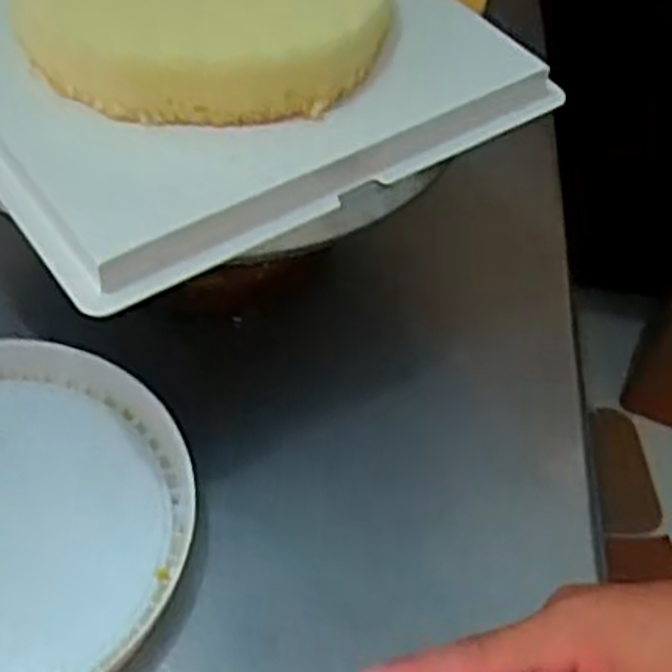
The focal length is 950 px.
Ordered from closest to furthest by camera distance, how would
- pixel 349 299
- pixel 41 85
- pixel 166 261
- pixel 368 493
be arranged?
1. pixel 166 261
2. pixel 41 85
3. pixel 368 493
4. pixel 349 299

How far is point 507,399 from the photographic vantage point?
586 millimetres

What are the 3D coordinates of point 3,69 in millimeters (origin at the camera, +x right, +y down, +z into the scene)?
(-164, -132, 463)

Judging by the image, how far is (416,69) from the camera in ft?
1.60

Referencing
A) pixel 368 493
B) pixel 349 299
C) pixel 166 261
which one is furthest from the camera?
pixel 349 299

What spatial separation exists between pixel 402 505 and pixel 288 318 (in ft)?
0.45

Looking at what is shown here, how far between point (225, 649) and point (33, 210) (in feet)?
0.72

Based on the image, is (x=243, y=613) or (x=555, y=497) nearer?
(x=243, y=613)

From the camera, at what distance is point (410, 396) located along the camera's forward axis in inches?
22.19

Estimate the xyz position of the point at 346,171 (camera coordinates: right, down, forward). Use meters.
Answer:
(0.005, -0.078, 0.451)

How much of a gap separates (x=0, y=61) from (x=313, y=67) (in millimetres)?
156

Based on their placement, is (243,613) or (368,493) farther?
(368,493)

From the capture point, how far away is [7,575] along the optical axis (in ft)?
1.54

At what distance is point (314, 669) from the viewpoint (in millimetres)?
451

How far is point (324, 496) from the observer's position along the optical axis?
50.9 centimetres

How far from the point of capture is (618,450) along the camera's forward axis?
1591 millimetres

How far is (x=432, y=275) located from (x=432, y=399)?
0.253 ft

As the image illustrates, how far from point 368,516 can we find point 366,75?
0.23 m

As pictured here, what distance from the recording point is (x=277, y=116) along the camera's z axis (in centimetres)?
45.4

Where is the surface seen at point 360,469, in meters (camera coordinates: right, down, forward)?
(0.013, 0.073, 0.522)

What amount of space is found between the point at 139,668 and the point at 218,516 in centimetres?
8.4

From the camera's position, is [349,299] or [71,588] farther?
[349,299]

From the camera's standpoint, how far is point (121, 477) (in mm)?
494
